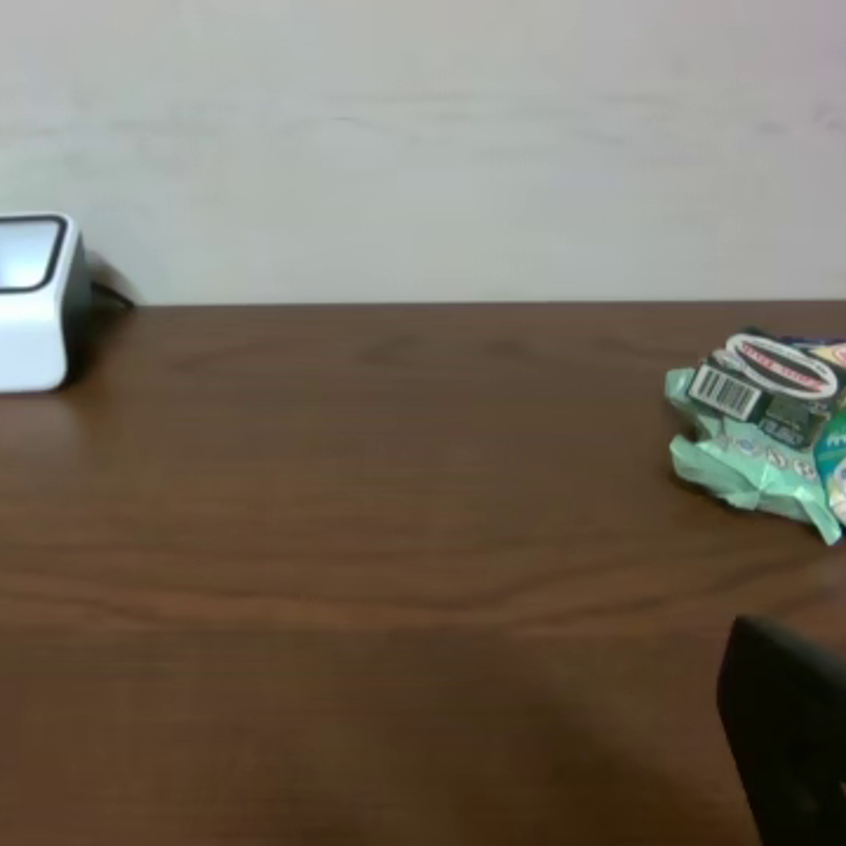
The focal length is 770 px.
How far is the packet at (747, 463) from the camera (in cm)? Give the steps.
Real size ≈ 4.1 cm
Edge pixels: (721, 500), (768, 435)
Apparent size = √((768 - 721)² + (500 - 435)²) = 80 px
Distance = focal length · real size / apparent size = 770 · 4.1 / 80 = 39.5 cm
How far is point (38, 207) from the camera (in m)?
0.588
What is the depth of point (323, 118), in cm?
54.5
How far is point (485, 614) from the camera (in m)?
0.330
